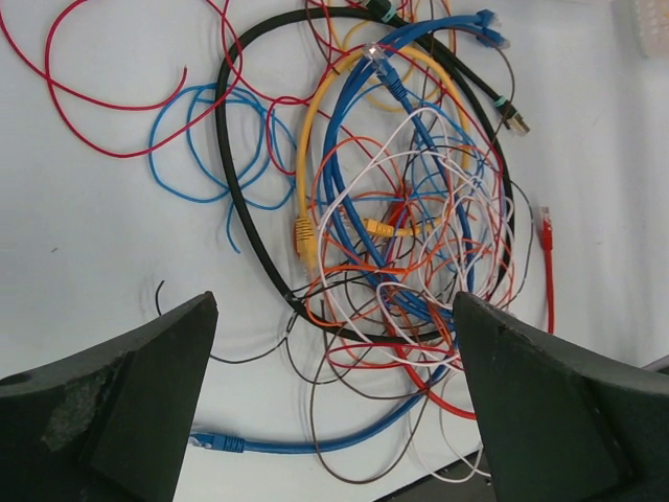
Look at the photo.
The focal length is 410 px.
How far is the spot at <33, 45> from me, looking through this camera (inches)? Measured from the camera, the spot at <33, 45> is 8.4 in away.
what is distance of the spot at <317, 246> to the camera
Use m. In camera coordinates, the spot at <317, 246> has a depth of 0.273 m.
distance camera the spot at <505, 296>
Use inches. In this image, the depth of the spot at <505, 296> is roughly 15.0 in.
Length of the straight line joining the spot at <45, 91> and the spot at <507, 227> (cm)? A straight line from the spot at <45, 91> to the spot at <507, 227> would be 36.2 cm long.
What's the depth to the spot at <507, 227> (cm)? The distance between the lens and the spot at <507, 227> is 38.2 cm.
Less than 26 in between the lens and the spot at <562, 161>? Yes.
